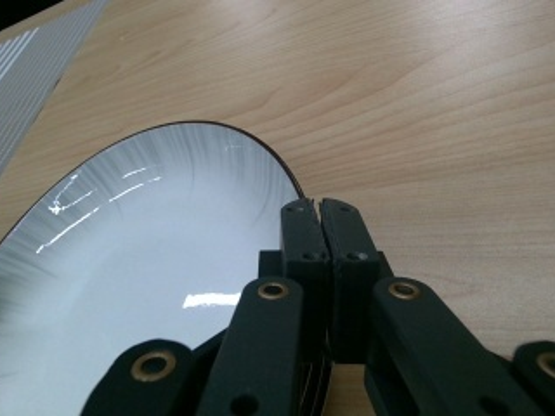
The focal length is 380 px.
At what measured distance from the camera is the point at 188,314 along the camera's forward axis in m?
0.17

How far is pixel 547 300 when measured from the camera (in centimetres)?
12.2

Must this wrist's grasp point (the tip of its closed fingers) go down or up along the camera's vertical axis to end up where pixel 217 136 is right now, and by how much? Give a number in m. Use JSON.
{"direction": "up", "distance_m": 0.041}

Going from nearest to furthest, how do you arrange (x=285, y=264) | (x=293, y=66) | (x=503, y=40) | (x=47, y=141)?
(x=285, y=264) → (x=503, y=40) → (x=293, y=66) → (x=47, y=141)

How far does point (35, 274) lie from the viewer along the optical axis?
0.620 ft

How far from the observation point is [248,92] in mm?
250

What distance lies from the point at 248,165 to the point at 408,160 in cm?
7.3

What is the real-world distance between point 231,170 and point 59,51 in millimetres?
427

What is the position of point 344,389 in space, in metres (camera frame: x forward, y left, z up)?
(0.130, -0.023, -0.063)

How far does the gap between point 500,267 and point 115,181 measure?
17.7cm

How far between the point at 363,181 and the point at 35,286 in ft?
0.56

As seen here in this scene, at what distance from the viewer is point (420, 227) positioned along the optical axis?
6.05 inches

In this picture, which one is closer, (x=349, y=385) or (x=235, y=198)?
(x=349, y=385)

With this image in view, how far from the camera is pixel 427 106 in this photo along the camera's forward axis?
0.18m

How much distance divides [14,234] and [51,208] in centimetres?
2.1

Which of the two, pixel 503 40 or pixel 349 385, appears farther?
pixel 503 40

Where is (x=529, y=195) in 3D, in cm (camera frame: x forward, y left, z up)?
(14.1, -9.7, 0.5)

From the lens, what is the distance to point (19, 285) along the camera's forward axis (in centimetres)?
18.6

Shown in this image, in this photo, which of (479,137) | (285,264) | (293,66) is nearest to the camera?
(285,264)

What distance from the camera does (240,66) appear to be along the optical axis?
0.27m

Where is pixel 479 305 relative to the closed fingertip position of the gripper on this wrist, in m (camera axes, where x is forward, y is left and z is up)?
(0.018, -0.060, -0.026)

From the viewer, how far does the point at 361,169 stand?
7.12 inches

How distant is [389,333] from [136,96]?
30.8 cm

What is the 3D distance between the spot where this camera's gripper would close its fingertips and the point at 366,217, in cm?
6.2

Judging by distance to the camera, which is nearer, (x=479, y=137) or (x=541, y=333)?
(x=541, y=333)

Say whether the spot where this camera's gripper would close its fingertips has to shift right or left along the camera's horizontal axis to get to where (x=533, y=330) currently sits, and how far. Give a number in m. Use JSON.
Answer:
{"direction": "right", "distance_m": 0.072}

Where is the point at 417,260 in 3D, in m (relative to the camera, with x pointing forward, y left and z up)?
(0.147, -0.055, -0.021)
